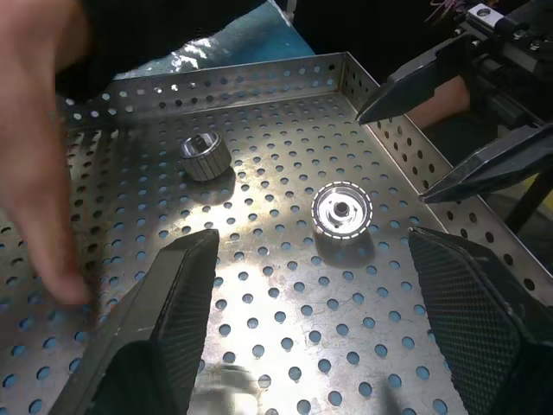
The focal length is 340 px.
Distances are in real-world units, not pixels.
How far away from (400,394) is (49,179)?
19.4cm

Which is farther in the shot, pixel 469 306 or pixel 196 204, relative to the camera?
pixel 196 204

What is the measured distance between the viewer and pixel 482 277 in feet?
0.231

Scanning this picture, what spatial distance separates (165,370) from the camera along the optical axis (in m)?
0.063

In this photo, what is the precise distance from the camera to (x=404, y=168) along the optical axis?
0.835ft

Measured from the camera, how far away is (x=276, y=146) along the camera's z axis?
0.284 metres

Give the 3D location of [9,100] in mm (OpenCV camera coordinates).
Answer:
(-120, -49, 148)

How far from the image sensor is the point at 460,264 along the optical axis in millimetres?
77

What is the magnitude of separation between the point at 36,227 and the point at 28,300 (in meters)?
0.063

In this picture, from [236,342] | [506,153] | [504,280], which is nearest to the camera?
[504,280]

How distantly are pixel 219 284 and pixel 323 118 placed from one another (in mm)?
183

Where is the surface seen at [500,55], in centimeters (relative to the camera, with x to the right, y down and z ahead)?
(11.6, -8.1, 17.4)

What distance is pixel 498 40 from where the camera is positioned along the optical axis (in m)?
0.169

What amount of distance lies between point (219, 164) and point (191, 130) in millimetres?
75

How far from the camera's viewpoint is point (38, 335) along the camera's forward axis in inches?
7.07

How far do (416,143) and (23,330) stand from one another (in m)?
0.269

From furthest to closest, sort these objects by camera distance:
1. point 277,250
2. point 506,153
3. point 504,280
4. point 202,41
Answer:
point 202,41
point 277,250
point 506,153
point 504,280

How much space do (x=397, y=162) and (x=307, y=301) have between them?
138mm

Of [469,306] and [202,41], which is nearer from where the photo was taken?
[469,306]

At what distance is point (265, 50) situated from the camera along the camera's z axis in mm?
425

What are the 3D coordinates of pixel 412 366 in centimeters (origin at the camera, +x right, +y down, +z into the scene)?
(6.6, 7.6, 16.4)

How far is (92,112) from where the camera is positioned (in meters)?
0.305
